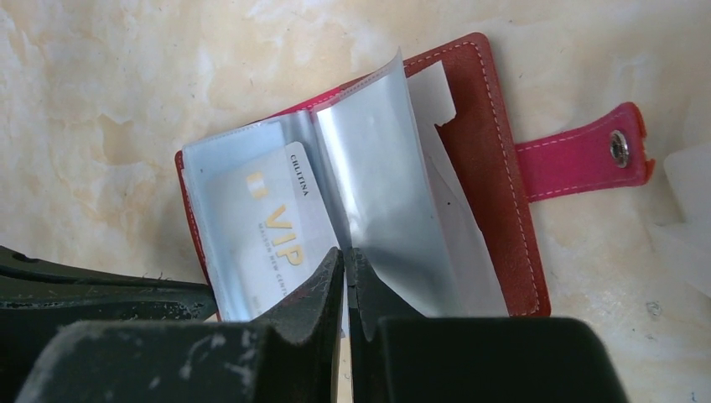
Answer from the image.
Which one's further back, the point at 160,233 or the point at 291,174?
The point at 160,233 is the more distant one.

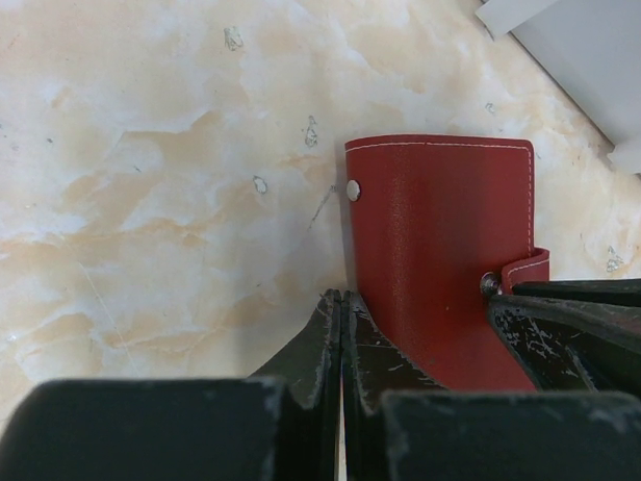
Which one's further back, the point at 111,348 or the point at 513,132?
The point at 513,132 is the more distant one.

